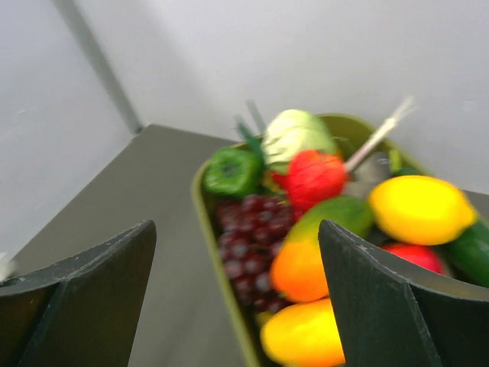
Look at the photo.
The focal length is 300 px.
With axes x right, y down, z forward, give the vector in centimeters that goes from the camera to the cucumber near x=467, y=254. (21.2, 6.5, 28.1)
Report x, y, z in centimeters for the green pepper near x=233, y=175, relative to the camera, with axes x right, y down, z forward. (-1.5, -1.4, 40.6)
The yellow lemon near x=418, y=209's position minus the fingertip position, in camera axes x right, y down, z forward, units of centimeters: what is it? (15.9, 0.1, 11.7)
